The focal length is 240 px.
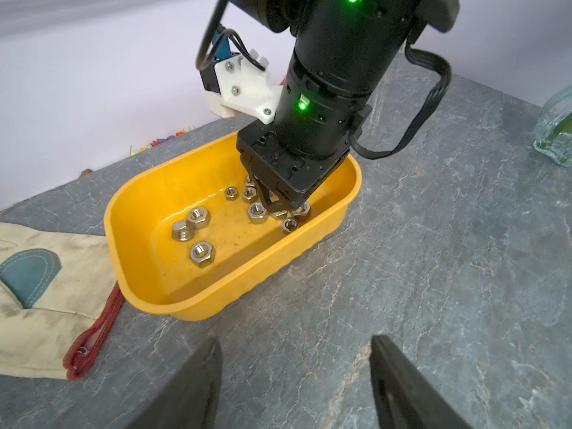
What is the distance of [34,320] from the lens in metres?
0.235

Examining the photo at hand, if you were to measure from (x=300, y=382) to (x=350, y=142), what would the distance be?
18.9cm

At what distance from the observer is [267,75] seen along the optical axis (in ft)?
0.603

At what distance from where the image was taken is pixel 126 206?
0.259 meters

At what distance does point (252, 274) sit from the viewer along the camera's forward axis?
21.4cm

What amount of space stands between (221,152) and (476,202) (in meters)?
0.332

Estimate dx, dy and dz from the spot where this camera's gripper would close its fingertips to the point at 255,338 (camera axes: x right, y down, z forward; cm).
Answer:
(-3.1, 5.9, 13.2)

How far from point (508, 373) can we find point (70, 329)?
15.26 inches

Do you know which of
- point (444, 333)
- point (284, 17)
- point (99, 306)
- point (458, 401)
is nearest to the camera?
point (284, 17)

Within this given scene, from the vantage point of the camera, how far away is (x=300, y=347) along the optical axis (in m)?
0.220

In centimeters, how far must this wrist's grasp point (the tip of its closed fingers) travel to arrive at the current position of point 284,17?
14.3

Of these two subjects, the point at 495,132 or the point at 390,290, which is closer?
the point at 390,290

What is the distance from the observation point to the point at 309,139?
169 mm

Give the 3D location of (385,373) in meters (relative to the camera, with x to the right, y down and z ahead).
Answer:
(0.033, 0.049, 0.079)

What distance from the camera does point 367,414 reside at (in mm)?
189

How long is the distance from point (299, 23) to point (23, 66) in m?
0.382

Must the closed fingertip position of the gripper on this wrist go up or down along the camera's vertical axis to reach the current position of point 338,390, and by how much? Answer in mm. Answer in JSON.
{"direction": "down", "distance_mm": 87}

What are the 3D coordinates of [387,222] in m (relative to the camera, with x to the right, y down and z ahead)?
(0.125, 0.009, 0.294)

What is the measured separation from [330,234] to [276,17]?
0.213 m

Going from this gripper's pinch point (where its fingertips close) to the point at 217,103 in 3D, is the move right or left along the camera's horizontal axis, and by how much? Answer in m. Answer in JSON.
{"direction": "left", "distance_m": 0.055}

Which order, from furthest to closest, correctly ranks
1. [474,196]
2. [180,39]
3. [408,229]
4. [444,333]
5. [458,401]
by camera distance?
[180,39], [474,196], [408,229], [444,333], [458,401]

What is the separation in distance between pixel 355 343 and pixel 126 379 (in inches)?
8.03

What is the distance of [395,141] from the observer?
0.385 m

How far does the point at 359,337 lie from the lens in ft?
0.729

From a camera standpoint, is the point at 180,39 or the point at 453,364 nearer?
the point at 453,364

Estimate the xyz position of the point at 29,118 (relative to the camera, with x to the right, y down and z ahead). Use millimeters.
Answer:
(-343, -121, 331)

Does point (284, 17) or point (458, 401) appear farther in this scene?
point (458, 401)
